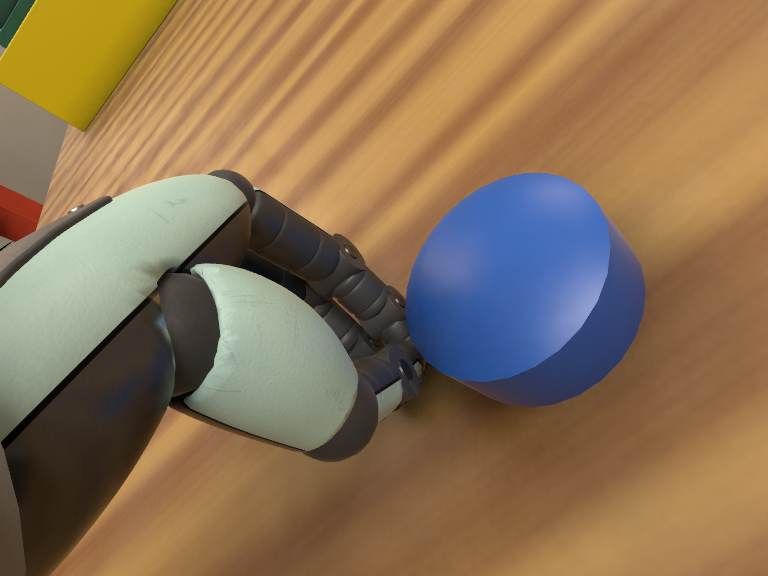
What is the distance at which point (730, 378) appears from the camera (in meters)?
0.106

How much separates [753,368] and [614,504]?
39 mm

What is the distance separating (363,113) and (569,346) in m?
0.178

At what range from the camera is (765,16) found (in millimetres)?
134

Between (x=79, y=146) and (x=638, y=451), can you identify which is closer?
(x=638, y=451)

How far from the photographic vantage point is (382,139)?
231 millimetres

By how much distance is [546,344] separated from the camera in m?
0.110

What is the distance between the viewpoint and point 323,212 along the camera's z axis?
238 mm

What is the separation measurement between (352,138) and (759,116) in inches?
6.48

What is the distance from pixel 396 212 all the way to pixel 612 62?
0.087 m

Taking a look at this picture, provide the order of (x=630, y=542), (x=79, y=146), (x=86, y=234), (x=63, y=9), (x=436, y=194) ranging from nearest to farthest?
1. (x=86, y=234)
2. (x=630, y=542)
3. (x=436, y=194)
4. (x=63, y=9)
5. (x=79, y=146)

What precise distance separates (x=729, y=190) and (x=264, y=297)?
0.109m

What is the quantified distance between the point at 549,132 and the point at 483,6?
0.089 metres

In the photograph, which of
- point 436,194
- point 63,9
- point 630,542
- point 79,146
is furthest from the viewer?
point 79,146

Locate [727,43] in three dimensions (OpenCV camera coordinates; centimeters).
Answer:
(9.0, -6.4, 13.8)

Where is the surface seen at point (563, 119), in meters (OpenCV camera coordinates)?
(0.056, -0.053, 0.165)

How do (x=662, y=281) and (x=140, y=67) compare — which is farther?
(x=140, y=67)

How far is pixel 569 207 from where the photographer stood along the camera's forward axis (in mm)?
118

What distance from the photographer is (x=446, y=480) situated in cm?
14.0

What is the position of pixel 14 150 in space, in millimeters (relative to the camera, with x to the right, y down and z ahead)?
(-1813, -675, 2583)

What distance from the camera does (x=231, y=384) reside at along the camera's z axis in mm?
78

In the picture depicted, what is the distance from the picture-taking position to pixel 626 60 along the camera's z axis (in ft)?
0.517

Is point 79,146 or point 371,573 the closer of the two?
point 371,573
